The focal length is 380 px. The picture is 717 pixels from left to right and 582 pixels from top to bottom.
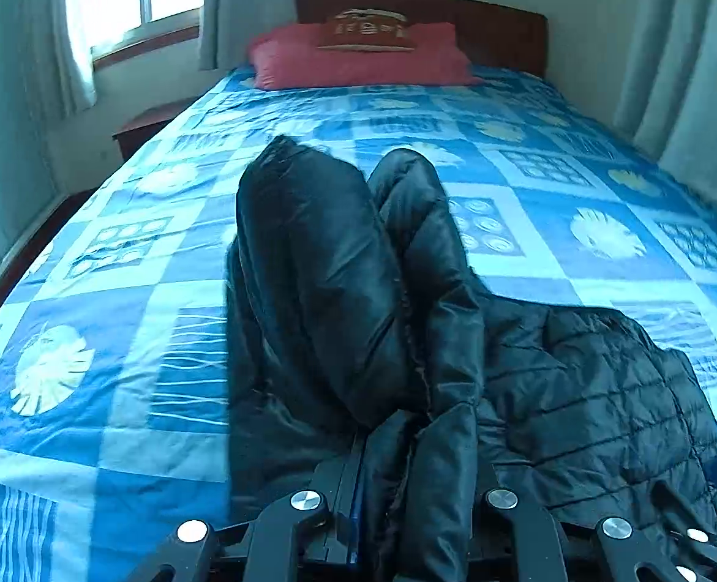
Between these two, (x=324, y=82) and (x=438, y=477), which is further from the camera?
(x=324, y=82)

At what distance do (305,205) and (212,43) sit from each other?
179.4 centimetres

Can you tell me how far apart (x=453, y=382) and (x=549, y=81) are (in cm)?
190.3

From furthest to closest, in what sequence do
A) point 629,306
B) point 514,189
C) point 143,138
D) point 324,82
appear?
point 143,138
point 324,82
point 514,189
point 629,306

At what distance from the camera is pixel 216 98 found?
3.789 ft

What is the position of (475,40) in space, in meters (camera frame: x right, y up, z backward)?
(0.494, 1.201, -1.416)

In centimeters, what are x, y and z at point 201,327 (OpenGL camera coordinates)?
(-16.2, -3.3, -36.2)

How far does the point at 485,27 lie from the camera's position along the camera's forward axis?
4.512ft

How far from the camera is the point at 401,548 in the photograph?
0.243 ft

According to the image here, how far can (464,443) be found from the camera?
89 millimetres

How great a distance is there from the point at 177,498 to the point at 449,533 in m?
0.255

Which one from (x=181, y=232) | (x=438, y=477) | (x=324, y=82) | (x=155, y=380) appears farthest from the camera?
(x=324, y=82)

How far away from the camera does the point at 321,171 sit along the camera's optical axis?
0.134 metres

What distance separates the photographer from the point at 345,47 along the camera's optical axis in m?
1.192

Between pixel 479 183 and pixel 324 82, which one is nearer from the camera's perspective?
pixel 479 183

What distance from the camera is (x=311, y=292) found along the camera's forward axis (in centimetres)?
12.5

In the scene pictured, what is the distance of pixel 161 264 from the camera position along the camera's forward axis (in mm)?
443

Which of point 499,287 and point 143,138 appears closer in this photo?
point 499,287

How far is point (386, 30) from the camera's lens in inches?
46.34

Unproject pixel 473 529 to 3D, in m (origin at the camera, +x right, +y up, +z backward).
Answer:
(0.024, -0.052, -0.068)

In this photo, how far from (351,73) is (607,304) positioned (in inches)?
46.40

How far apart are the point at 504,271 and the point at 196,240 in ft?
1.326
